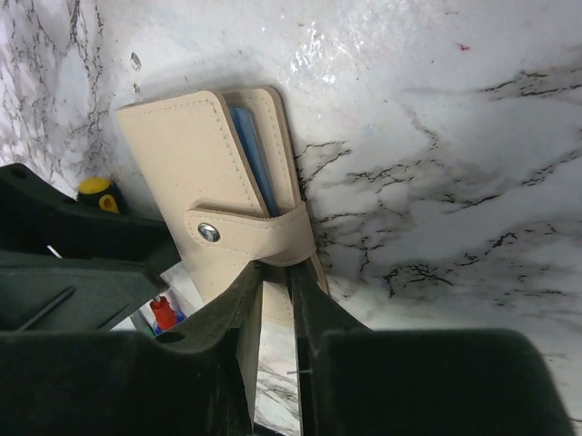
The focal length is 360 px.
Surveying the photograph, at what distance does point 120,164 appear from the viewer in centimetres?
20.6

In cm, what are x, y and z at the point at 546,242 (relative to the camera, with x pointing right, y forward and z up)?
(6.4, 8.9, -0.5)

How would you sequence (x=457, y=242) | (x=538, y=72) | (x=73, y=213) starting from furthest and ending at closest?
1. (x=73, y=213)
2. (x=457, y=242)
3. (x=538, y=72)

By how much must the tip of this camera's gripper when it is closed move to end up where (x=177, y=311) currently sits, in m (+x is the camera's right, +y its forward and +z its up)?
(-0.087, 0.135, -0.053)

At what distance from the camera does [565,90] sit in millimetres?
71

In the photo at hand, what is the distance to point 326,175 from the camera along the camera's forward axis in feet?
0.394

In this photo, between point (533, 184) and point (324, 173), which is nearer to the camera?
point (533, 184)

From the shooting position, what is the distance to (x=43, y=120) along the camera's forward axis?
238mm

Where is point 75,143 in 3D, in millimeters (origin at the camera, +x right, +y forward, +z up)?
(-140, 227, 50)

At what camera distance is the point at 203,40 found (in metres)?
0.120

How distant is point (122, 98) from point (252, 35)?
0.091 meters

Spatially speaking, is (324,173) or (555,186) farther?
(324,173)

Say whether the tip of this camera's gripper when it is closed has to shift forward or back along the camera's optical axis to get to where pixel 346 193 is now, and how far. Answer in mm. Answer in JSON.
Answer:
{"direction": "back", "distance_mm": 30}

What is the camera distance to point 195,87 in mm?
134

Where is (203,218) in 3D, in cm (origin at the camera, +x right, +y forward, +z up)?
(-3.5, 13.9, 0.1)

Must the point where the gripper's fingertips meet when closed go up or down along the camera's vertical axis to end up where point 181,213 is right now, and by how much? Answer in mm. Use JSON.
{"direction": "up", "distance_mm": 22}

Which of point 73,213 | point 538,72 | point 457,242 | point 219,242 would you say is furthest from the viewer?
point 73,213

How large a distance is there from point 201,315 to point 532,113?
0.089 meters

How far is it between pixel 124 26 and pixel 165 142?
51 mm

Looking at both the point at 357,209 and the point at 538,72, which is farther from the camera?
the point at 357,209

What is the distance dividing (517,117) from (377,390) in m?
0.075

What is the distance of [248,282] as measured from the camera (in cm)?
11.3

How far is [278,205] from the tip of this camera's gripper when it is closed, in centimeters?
3.0

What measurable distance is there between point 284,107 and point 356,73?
0.093ft

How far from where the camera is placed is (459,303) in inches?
4.56

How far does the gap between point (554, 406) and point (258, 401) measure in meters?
0.297

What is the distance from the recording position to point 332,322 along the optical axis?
8.2 cm
